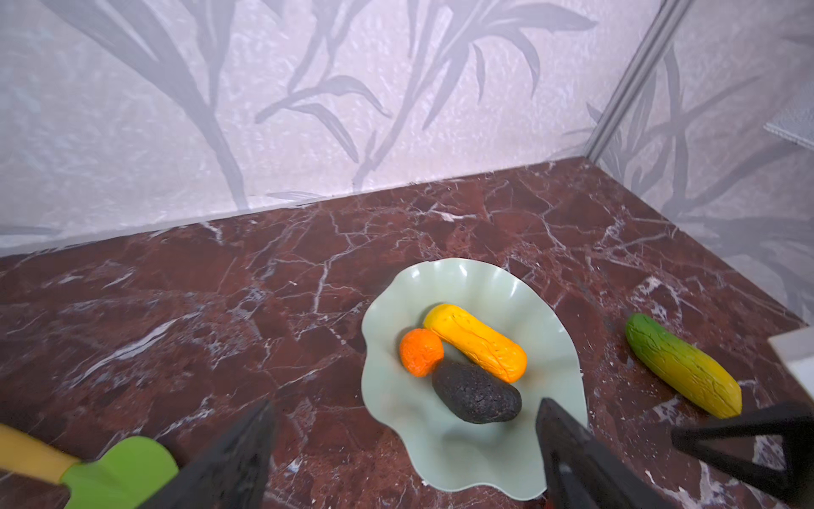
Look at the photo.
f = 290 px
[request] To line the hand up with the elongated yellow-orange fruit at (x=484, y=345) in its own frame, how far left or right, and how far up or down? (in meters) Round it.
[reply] Right 0.09 meters, down 0.14 meters
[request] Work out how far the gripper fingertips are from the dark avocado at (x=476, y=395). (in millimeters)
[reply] 209 millimeters
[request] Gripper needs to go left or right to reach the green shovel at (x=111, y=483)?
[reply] Left
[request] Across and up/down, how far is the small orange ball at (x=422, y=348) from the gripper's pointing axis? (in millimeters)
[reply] Right 21 millimeters, down 135 millimeters
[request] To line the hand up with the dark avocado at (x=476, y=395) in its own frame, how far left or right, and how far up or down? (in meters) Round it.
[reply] Right 0.07 meters, down 0.15 meters
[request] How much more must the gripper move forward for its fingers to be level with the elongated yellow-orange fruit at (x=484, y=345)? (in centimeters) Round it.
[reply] 18 centimeters
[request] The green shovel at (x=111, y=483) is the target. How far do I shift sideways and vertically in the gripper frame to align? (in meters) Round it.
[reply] Left 0.25 meters, down 0.19 meters
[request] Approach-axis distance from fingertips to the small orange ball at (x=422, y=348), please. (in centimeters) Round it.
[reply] 17 centimeters
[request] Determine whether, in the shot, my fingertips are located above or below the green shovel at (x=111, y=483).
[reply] Above
